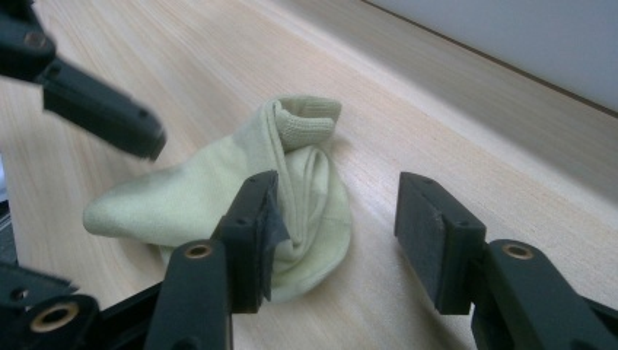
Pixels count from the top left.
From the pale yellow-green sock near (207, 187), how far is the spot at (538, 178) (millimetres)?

The distance separating the pale yellow-green sock near (207, 187) and the spot at (538, 178) is roughly 118mm.

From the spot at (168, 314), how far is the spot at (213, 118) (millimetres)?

The distance separating the spot at (168, 314) and the spot at (213, 118) is roughly 140mm.

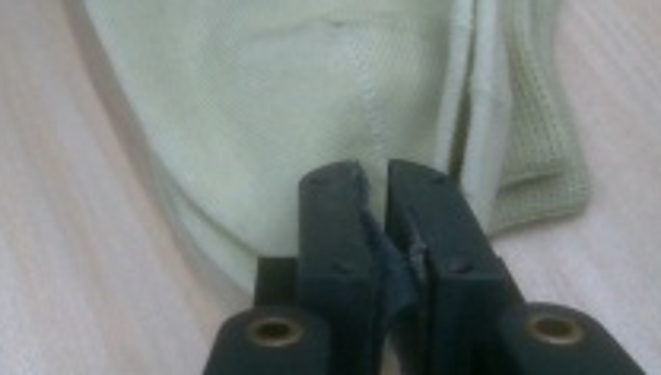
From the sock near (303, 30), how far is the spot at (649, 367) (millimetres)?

The distance separating the sock near (303, 30) and the spot at (649, 367) is roughly 77mm.

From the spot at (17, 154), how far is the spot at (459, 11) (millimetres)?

The distance separating the spot at (17, 154) and the spot at (459, 11) is roughly 91mm.

